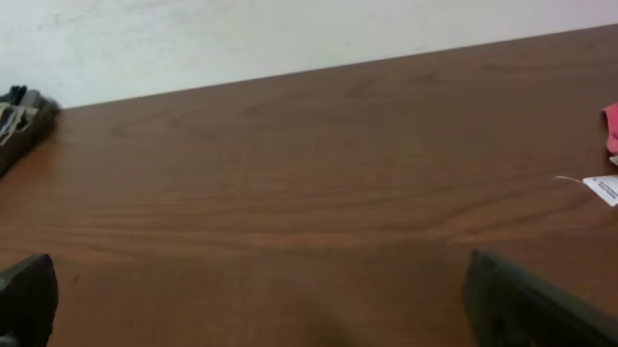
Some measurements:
Query: If the camera image were mistakenly flipped horizontally, would the tag at [617, 186] appear to the right or left of the gripper?
Result: left
Query: Left or right: which direction should I push the tag at [617, 186] to widen its gap from the photo's centre line?
Result: right
